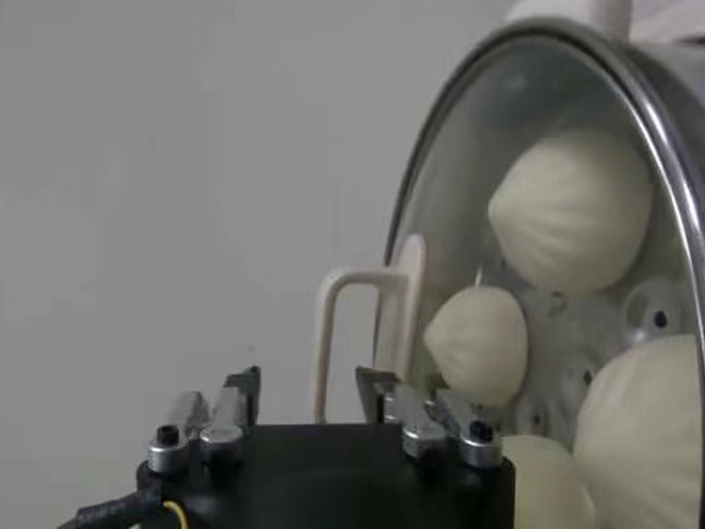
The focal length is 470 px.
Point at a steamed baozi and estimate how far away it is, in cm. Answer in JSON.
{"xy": [570, 212], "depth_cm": 21.0}
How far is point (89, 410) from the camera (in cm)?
54.2
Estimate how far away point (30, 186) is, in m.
0.52
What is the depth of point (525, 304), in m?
0.29
